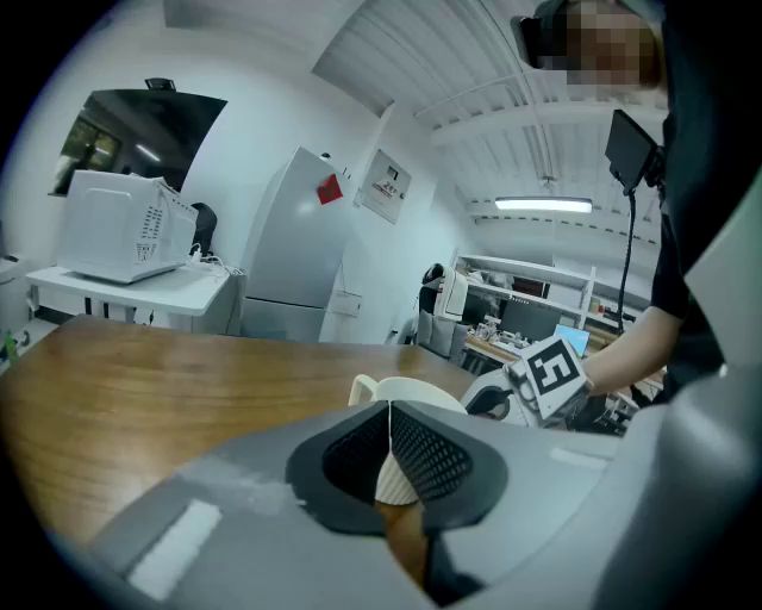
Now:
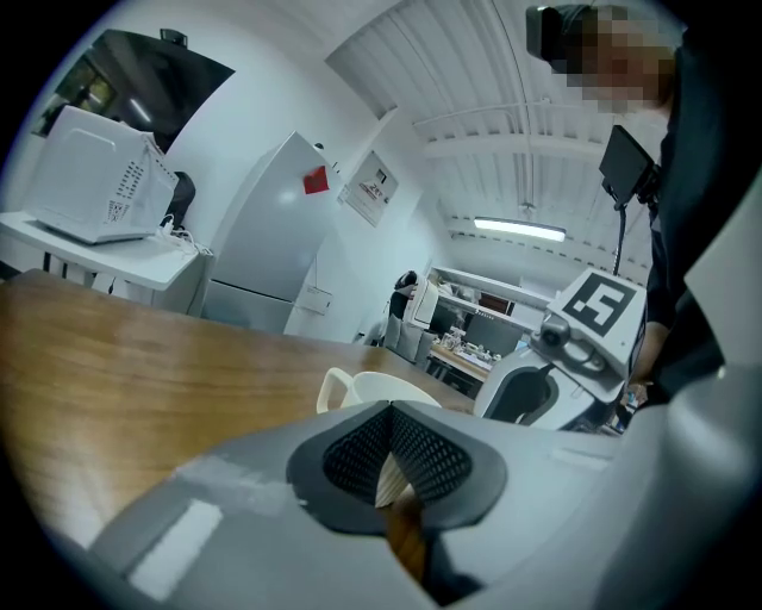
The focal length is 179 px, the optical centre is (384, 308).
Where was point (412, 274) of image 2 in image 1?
[438, 267]
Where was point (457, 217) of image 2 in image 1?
[478, 201]
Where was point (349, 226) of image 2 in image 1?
[369, 228]
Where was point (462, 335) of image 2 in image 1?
[497, 323]
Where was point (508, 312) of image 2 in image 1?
[544, 294]
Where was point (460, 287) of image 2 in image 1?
[490, 273]
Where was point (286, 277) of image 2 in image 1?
[315, 285]
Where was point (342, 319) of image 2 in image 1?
[374, 319]
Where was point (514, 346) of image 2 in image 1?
[553, 330]
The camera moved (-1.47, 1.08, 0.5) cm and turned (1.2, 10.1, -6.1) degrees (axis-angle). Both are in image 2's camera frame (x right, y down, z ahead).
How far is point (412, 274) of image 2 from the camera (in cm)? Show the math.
In image 1: (438, 267)
Lens distortion: small
Corrected for the turn = (438, 267) rotated by (-1.2, -10.1, 6.1) degrees = (409, 276)
Parallax in x = 409 − 412 = -3 px, too small to triangulate
Estimated depth ≈ 142.8 cm
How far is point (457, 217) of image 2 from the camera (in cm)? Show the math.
In image 1: (478, 201)
Lens distortion: too large to triangulate
Estimated depth ≈ 275.3 cm
